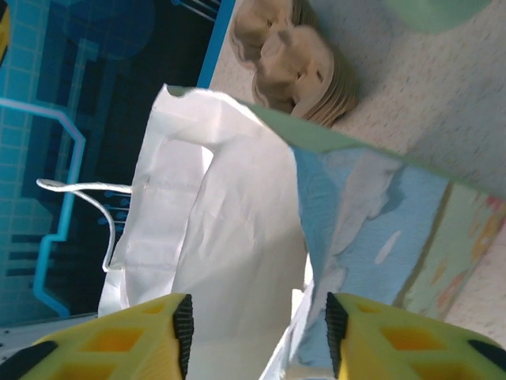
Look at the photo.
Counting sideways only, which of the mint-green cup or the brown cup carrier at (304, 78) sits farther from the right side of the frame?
the brown cup carrier
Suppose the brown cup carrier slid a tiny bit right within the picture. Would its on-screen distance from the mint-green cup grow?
no
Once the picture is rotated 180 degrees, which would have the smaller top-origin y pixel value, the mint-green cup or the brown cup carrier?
the brown cup carrier
